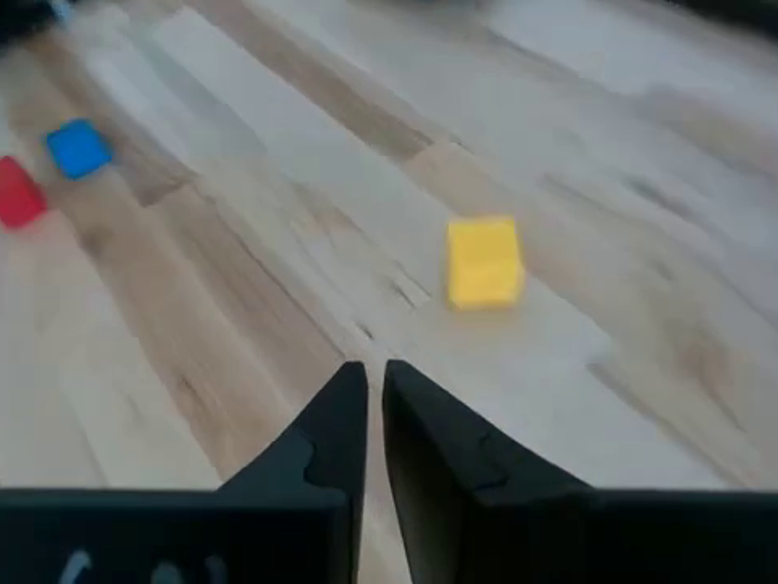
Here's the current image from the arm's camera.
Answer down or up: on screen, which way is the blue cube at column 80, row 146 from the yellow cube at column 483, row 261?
up
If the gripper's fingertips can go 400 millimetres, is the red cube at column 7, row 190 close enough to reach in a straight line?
yes
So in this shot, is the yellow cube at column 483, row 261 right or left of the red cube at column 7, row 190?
right
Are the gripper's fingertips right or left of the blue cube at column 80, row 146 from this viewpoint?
right
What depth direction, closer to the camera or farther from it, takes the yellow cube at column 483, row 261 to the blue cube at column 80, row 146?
farther
